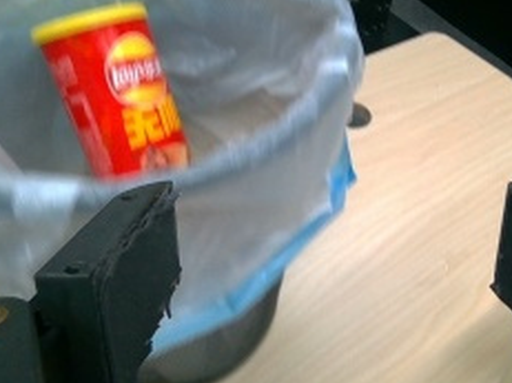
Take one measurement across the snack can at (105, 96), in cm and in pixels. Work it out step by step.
Real span ≈ 5.9 cm
Endpoints: (69, 109), (166, 77)
Span in the image = √((166 - 69)² + (109 - 77)²) = 102 px
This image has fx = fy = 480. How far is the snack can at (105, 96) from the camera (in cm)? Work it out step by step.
Depth = focal length · real span / span in the image = 480 · 5.9 / 102 = 27.8 cm
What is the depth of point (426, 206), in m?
0.513
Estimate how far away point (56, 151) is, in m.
0.343
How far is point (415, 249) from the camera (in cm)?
47.6
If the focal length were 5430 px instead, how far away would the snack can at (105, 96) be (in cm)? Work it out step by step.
Depth = focal length · real span / span in the image = 5430 · 5.9 / 102 = 314.1 cm
